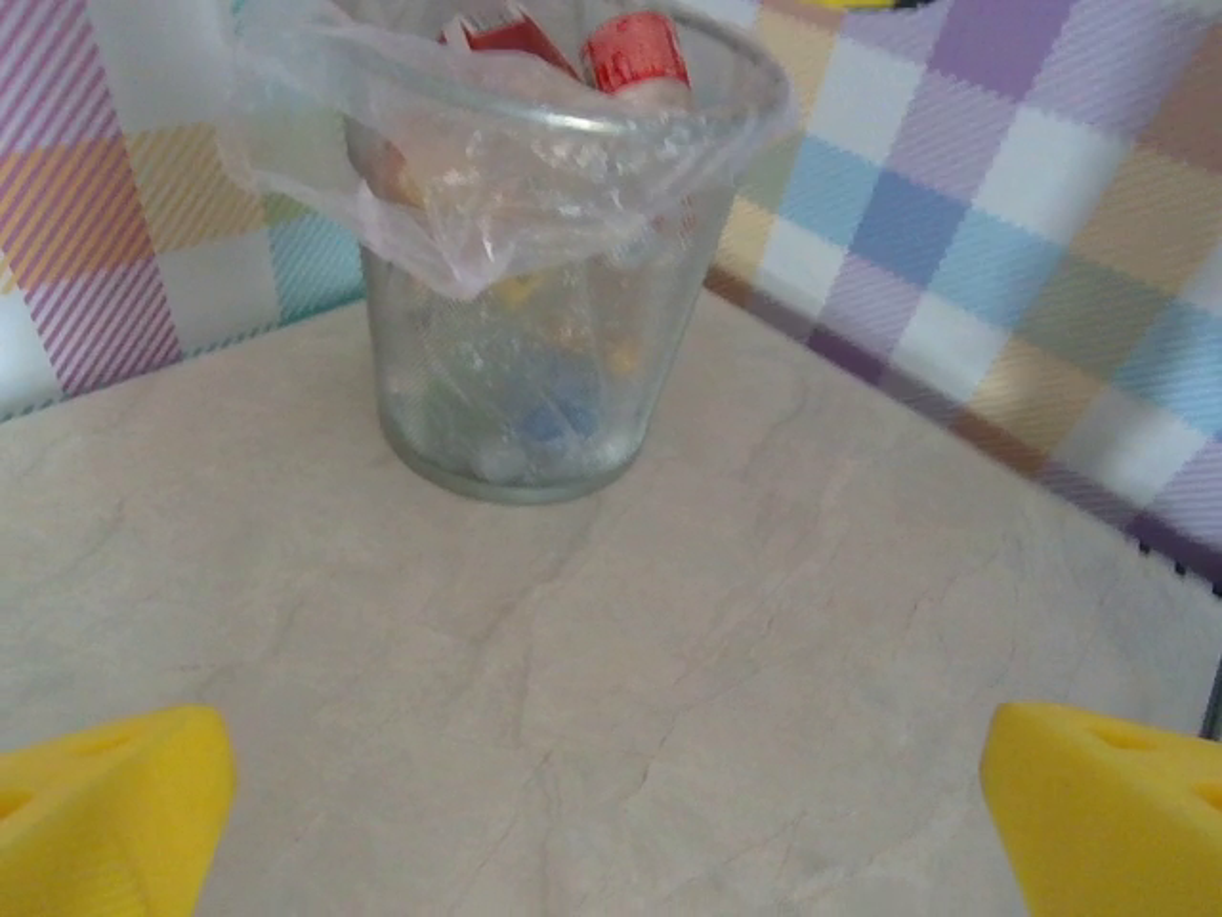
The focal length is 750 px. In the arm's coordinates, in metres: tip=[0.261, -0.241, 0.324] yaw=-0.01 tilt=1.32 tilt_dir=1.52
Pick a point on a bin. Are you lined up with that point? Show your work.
Bin: pixel (518, 383)
Going straight down, the gripper lands: below the picture
Gap right in the picture ≈ -0.020 m
Gap up in the picture ≈ 0.332 m
Picture right, in the arm's axes = (cos(yaw), sin(yaw)) = (cos(-0.01), sin(-0.01)) = (1.000, -0.010)
Picture up, in the arm's axes = (-sin(yaw), cos(yaw)) = (0.010, 1.000)
Move = gap right × picture right + gap up × picture up = -0.020 × (1.000, -0.010) + 0.332 × (0.010, 1.000) = (-0.017, 0.332) m
New position = tip + move = (0.261, -0.241) + (-0.017, 0.332) = (0.244, 0.091) m
Length of the move = √((-0.017)² + 0.332²) = 0.332 m
Lined up (within 0.02 m)? 0.332 ≥ 0.02, so no
